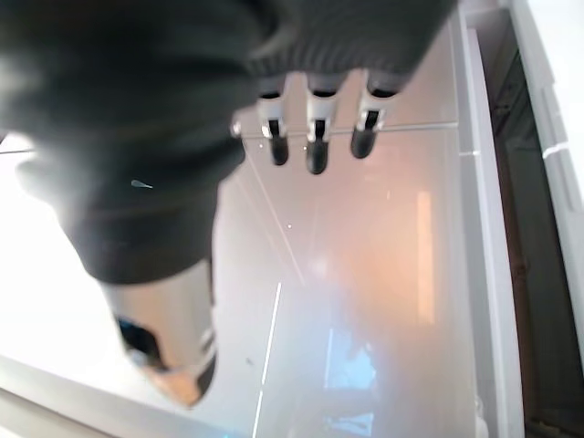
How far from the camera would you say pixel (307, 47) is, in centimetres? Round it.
6 centimetres
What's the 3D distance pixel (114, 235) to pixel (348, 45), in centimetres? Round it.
7 centimetres
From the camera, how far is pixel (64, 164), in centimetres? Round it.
5 centimetres
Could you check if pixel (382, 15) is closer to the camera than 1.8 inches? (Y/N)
N
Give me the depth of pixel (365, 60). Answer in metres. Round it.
0.07 metres
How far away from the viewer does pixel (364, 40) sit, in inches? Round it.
3 inches
